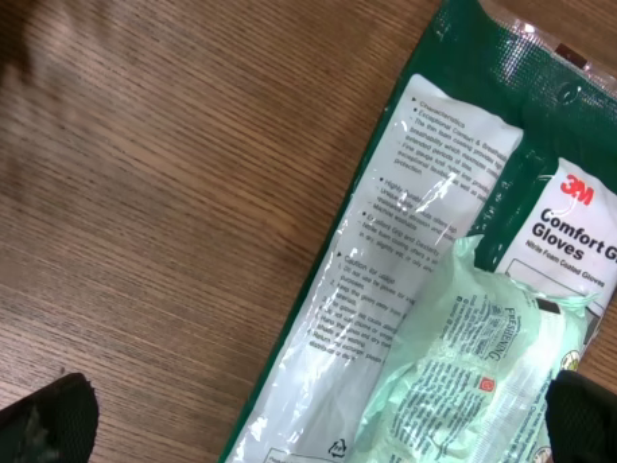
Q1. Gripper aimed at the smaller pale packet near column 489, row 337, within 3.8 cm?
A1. no

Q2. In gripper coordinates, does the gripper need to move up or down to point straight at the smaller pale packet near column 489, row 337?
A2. down

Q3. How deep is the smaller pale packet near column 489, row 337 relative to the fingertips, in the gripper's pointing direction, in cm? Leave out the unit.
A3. 5.0

